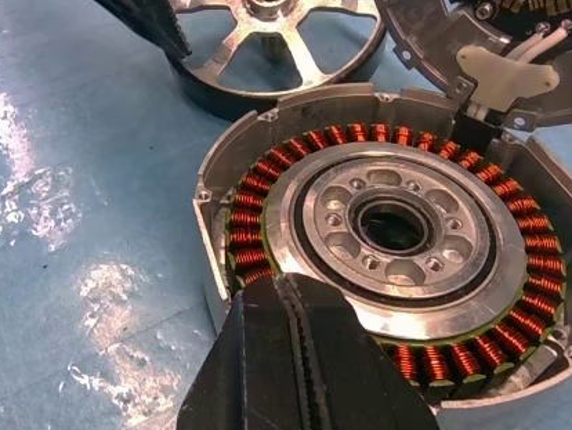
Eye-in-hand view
**If I'm looking through this camera, how far away is the point at [64, 401]?**
0.128 metres.

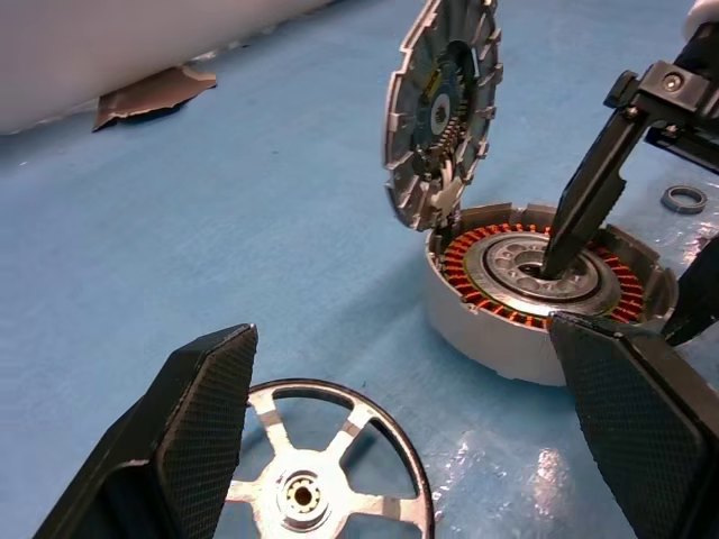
**If I'm looking through this camera, how far away is the spoked rotor seen at [325, 476]?**
0.152 metres.

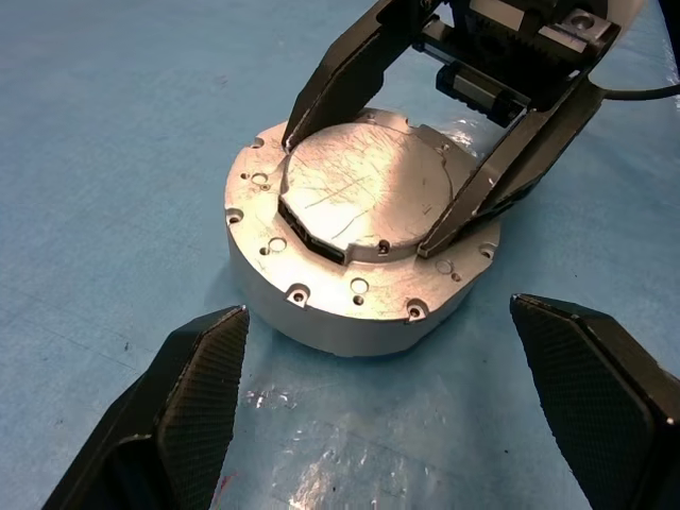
**If I'm looking through this camera, how far away is the point at [234, 347]?**
0.097 metres.

